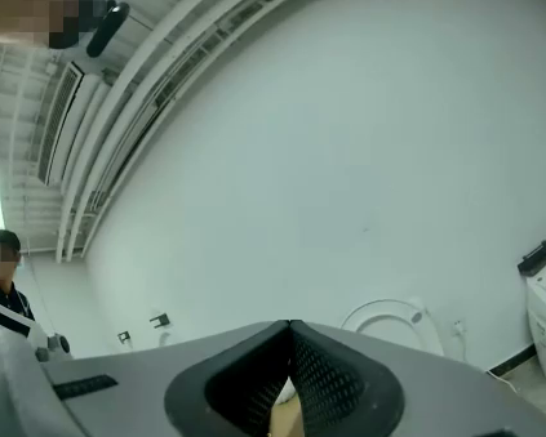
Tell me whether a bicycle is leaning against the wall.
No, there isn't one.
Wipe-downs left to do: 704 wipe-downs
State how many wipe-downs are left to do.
There are 704 wipe-downs left to do.
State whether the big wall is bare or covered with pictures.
The big wall is bare.
The spot at x=389, y=320 — depth?
~54.1 cm
From the camera, how far is the point at x=319, y=221?
~88.8 cm
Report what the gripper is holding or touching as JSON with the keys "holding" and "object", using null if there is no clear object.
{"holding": false, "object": null}
